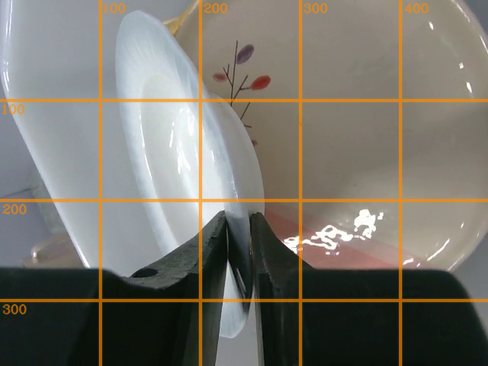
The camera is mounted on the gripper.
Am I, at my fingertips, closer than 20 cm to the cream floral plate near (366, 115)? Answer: Yes
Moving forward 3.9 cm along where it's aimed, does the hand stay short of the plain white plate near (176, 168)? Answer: Yes
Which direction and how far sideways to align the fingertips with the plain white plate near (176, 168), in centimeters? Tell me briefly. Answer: 4.8 cm left, roughly.
